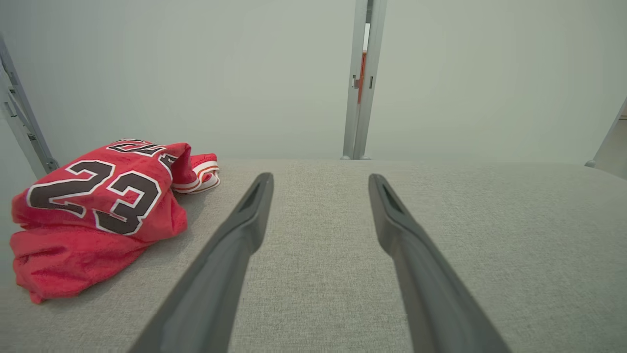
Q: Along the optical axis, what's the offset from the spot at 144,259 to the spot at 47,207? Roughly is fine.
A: Approx. -5 cm
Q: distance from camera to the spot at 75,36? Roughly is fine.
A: Approx. 62 cm
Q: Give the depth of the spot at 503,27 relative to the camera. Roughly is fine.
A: Approx. 67 cm
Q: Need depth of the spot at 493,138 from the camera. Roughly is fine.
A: Approx. 83 cm
